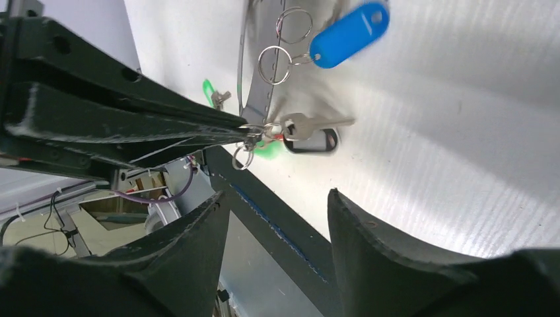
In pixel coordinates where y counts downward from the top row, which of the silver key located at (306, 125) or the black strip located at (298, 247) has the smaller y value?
the silver key
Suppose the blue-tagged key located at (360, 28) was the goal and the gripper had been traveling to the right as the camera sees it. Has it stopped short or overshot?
stopped short
